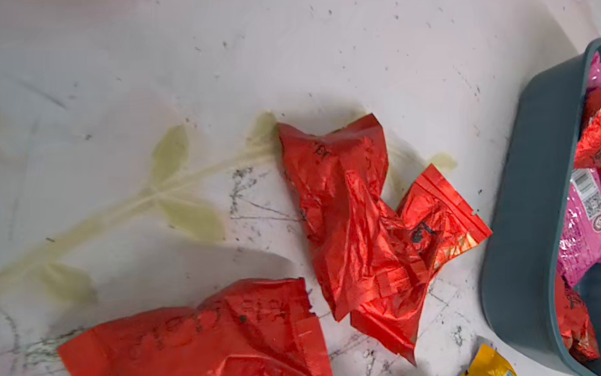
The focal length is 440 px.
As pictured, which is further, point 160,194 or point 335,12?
point 335,12

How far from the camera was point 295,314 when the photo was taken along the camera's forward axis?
207 millimetres

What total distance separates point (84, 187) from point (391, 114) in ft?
0.535

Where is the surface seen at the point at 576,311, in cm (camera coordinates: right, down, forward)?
(20.9, 8.8, 29.6)

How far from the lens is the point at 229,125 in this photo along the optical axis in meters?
0.225

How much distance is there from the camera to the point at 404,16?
291 millimetres

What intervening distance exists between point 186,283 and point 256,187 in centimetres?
5.1

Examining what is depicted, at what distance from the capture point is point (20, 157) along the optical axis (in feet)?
0.615

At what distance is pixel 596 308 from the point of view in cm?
34.6

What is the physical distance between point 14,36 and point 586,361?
39.2 centimetres

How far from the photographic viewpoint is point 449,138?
30.0cm

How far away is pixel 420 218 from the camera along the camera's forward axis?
0.249 meters

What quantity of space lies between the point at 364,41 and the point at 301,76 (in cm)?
5.2

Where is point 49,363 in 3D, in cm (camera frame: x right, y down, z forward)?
(-8.5, 5.9, 18.2)

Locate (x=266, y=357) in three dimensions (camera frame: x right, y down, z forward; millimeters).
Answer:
(-12, 61, 175)

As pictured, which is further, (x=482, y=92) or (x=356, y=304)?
(x=482, y=92)

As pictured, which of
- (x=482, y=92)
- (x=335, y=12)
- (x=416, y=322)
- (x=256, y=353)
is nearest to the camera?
(x=256, y=353)

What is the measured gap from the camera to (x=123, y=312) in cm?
19.5

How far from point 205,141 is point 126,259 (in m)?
0.057

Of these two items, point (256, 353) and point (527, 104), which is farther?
point (527, 104)

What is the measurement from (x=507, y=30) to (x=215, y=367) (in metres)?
0.330

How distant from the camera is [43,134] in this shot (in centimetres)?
19.1

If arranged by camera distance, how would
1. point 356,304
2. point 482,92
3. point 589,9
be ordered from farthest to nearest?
point 589,9 > point 482,92 > point 356,304
